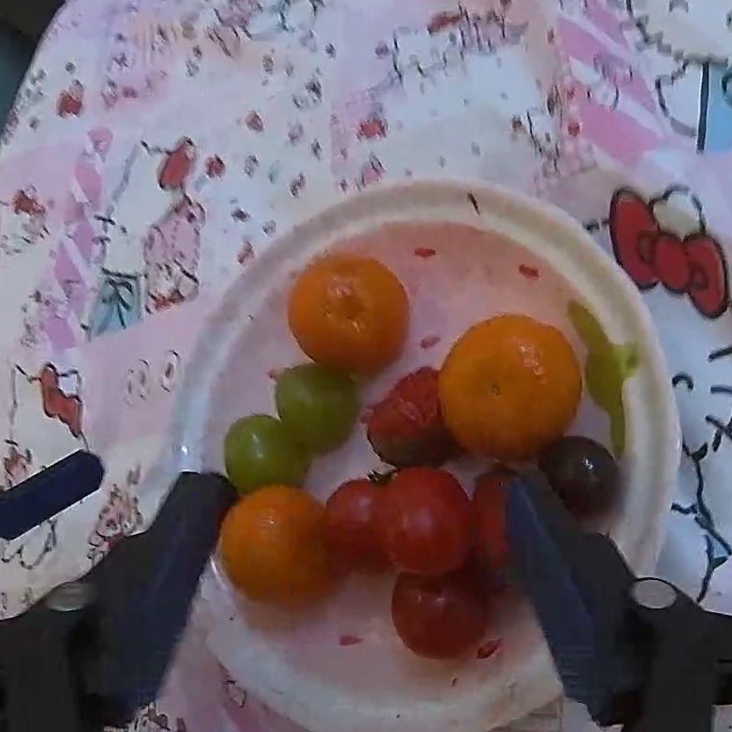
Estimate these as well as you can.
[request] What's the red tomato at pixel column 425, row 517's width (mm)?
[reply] 27 mm
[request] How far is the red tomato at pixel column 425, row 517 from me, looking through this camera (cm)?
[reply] 15.5 cm
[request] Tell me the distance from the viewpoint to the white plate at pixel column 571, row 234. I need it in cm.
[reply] 16.8 cm
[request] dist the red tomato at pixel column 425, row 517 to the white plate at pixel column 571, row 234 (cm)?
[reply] 9.5 cm
